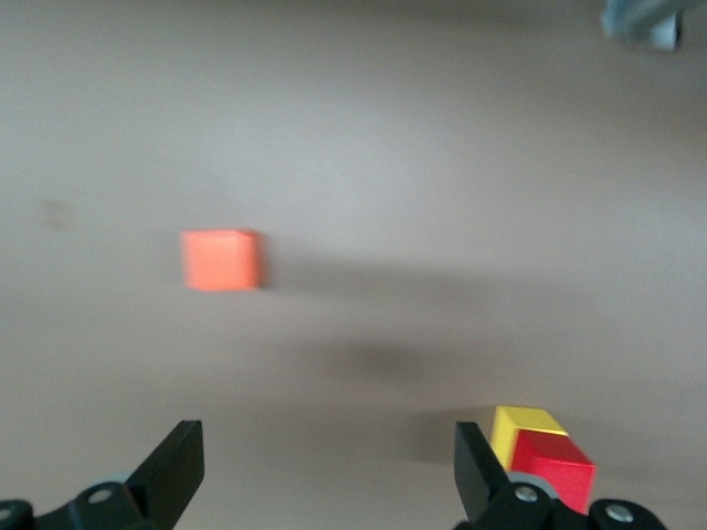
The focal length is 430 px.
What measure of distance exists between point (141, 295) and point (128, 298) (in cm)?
1.4

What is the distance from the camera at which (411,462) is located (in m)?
0.44

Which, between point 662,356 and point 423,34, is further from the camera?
point 662,356

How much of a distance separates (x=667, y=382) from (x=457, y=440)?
40.2 cm

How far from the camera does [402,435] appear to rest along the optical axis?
437 millimetres

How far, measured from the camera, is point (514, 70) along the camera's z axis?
385 millimetres

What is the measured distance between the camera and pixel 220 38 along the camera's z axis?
1.255 ft

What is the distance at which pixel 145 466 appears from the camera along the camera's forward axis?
11.8 centimetres

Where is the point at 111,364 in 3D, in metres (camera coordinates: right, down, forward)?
(-0.247, 0.096, 0.427)

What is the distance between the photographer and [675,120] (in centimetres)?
39.1

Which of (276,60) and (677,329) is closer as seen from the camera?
(276,60)

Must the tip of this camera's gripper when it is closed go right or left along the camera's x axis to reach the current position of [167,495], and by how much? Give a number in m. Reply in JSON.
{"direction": "left", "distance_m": 0.044}

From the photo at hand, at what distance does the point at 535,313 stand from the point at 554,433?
0.365 feet

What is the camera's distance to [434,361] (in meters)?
0.43

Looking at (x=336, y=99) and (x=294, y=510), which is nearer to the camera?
(x=336, y=99)

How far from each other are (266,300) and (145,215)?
141 mm

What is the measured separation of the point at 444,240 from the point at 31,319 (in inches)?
16.31

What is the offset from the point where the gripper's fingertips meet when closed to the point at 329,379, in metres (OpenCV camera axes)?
(-0.017, 0.047, 0.265)

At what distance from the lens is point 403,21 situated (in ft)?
1.25

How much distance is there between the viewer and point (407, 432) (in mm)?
437

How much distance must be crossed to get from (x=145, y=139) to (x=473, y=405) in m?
0.41

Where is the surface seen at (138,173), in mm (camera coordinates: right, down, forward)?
(-206, -90, 401)

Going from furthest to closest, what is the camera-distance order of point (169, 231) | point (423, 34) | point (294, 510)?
point (294, 510) > point (169, 231) > point (423, 34)

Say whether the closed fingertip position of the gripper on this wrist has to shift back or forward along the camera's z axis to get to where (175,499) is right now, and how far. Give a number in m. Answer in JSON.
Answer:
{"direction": "back", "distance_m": 0.037}

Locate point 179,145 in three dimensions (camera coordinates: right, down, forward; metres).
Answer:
(-0.165, -0.116, 0.397)

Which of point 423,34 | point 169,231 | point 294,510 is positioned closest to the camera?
point 423,34

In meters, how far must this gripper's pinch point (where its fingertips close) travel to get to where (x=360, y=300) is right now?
0.26
